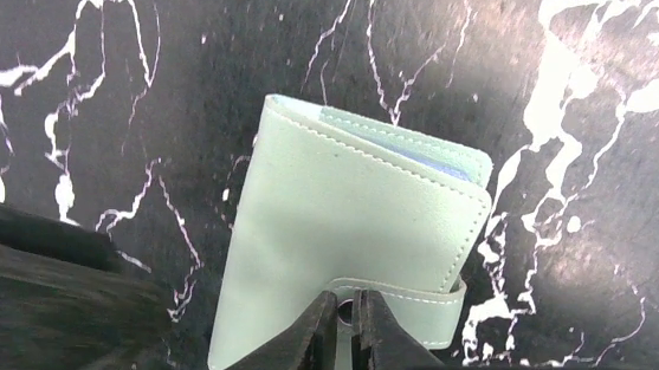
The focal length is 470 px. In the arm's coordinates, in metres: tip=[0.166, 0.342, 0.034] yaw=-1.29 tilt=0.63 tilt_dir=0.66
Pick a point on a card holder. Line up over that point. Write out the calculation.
Card holder: at (357, 203)
Going straight down, the gripper lands at: (349, 293)
Error right in the picture ≈ 0.004 m
Error up in the picture ≈ 0.030 m
Picture right, in the arm's axes = (cos(yaw), sin(yaw)) = (cos(-1.29), sin(-1.29)) = (0.277, -0.961)
Picture up, in the arm's axes = (-sin(yaw), cos(yaw)) = (0.961, 0.277)
Move = error right * picture right + error up * picture up = 0.004 * (0.277, -0.961) + 0.030 * (0.961, 0.277) = (0.030, 0.004) m
Goal = tip + move = (0.166, 0.342) + (0.030, 0.004) = (0.196, 0.346) m
Distance to move = sqrt(0.030^2 + 0.004^2) = 0.030 m
Lined up before moving (within 0.02 m)? 0.030 >= 0.02, so no
